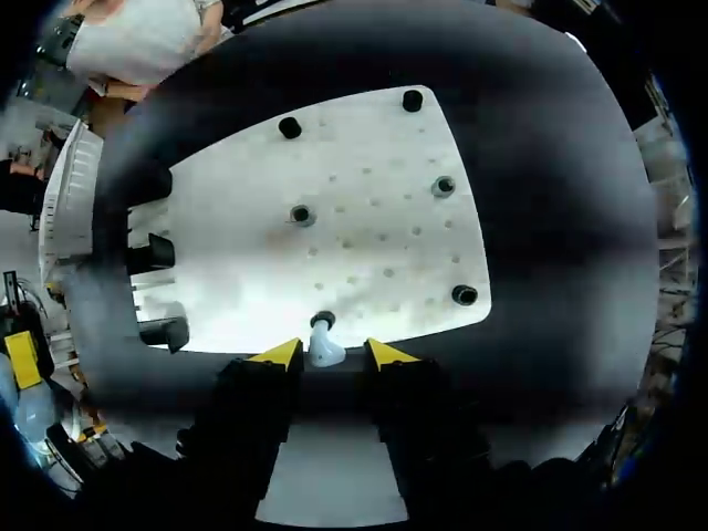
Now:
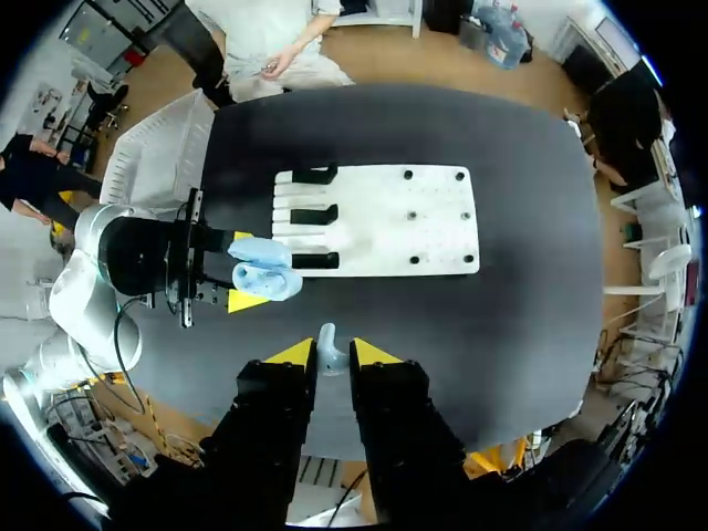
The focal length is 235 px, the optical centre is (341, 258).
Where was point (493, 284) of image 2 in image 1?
[522, 330]
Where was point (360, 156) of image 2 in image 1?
[216, 129]
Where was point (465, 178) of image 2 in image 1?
[425, 102]
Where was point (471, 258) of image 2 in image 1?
[471, 292]
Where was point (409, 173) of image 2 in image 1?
[291, 125]
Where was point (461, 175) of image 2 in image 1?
[416, 97]
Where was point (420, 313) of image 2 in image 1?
[364, 412]
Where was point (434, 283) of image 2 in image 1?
hidden
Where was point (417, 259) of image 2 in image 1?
[329, 320]
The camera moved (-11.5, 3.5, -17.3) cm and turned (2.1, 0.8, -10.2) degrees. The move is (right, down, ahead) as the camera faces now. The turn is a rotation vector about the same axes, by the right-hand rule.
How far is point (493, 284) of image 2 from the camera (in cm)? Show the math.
Match in image 1: (522, 330)
Lens distortion: too large to triangulate
Depth by eye ~ 29.1 cm
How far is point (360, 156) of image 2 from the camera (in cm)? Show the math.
Match in image 1: (216, 129)
Lens distortion: too large to triangulate
Depth by eye ~ 33.1 cm
